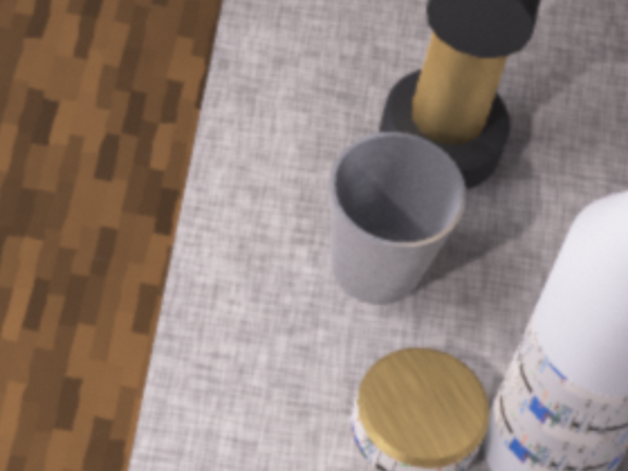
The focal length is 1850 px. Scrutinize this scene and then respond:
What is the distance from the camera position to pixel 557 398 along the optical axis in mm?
1069

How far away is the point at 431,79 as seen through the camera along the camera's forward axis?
1.23m

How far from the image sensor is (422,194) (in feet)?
4.03

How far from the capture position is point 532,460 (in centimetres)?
113.4

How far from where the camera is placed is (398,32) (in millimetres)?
1367
